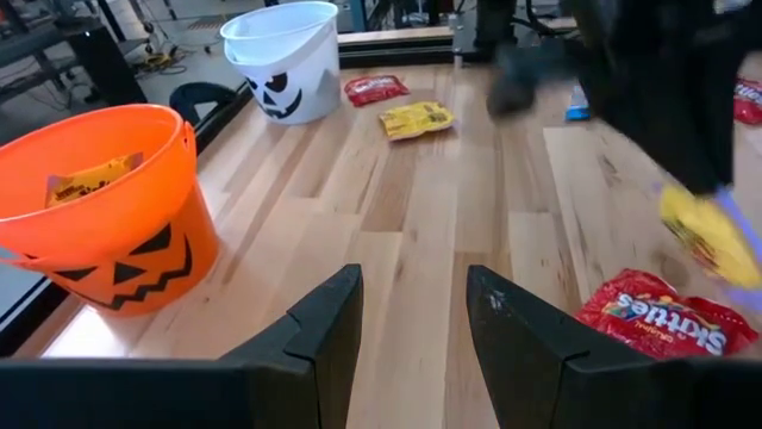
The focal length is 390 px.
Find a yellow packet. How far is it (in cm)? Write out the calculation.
Location: (419, 118)
Edge pixels: (384, 127), (448, 112)
Span in pixels = √((448 − 384)² + (127 − 112)²) = 66 px
Actual span ≈ 8.1 cm
Distance from the camera = focal length × actual span / span in pixels = 390 × 8.1 / 66 = 47.9 cm
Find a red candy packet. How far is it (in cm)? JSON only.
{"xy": [670, 325], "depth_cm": 22.5}
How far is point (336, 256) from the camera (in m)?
0.321
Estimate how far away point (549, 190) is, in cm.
35.0
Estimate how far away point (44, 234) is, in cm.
22.2
